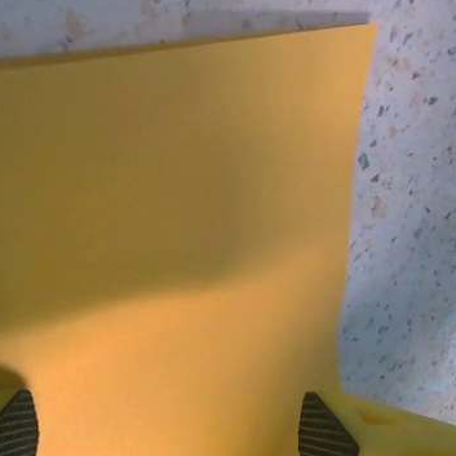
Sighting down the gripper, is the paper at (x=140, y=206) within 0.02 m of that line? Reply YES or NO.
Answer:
NO.
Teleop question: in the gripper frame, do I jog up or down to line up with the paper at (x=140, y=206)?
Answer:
up
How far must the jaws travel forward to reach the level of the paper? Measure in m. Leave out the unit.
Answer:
0.016
